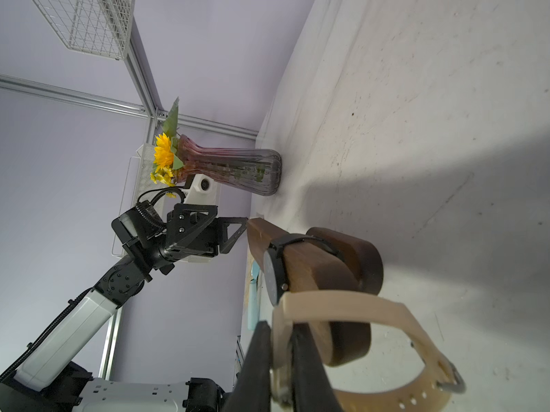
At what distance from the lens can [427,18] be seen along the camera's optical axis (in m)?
0.17

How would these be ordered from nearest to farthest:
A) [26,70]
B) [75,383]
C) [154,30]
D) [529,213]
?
[529,213]
[75,383]
[154,30]
[26,70]

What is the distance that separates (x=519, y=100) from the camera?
0.11m

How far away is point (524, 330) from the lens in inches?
4.01

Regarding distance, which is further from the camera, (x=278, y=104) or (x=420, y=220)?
(x=278, y=104)

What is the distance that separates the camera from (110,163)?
0.81m

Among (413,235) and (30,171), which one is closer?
(413,235)

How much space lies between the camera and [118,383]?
0.48 metres

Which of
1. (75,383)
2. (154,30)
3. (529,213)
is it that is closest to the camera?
(529,213)

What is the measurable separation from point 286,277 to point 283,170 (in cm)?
36.6

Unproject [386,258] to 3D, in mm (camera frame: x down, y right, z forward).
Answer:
(39, 91, 186)

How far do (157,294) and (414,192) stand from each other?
0.87 m

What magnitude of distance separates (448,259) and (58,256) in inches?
39.30

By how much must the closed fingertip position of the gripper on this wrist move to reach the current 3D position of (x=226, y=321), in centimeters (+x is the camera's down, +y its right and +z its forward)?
(34.2, -17.7, 75.7)

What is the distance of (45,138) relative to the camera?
776 mm

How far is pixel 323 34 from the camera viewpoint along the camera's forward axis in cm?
35.8

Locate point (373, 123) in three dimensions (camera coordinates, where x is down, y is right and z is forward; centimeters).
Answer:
(-7.4, 9.5, 21.9)

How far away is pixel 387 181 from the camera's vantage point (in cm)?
19.2

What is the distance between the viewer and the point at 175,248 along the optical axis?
0.36 m

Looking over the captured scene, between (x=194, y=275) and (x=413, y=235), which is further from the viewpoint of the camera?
(x=194, y=275)

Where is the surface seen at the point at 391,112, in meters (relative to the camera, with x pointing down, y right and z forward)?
(-0.076, 0.101, 0.197)

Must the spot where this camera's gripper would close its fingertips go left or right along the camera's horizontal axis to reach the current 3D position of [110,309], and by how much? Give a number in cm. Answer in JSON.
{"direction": "left", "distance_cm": 29.9}

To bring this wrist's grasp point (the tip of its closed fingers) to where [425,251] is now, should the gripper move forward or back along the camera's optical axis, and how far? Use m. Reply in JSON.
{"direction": "forward", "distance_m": 0.057}

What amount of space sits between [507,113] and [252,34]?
54.9cm

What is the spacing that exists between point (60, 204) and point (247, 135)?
0.66 m

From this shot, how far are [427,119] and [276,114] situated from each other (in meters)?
0.51

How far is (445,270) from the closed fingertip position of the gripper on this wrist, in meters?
0.11
